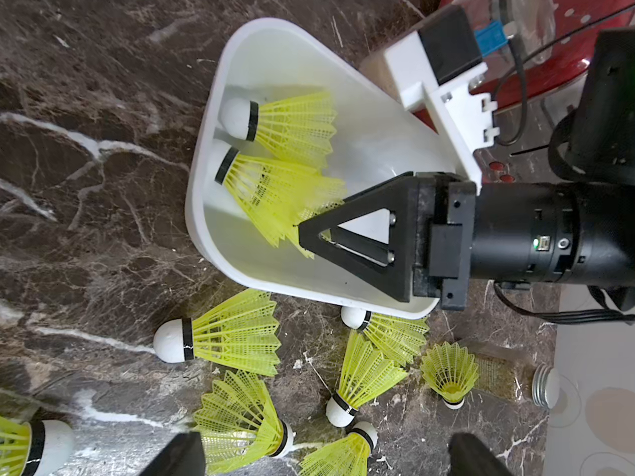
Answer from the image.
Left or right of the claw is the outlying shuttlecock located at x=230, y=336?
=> Left, I think.
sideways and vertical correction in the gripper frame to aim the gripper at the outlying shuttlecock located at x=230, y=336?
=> You'd move 6.2 cm left and 5.6 cm down.
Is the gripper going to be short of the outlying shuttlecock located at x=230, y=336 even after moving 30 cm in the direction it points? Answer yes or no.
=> No.
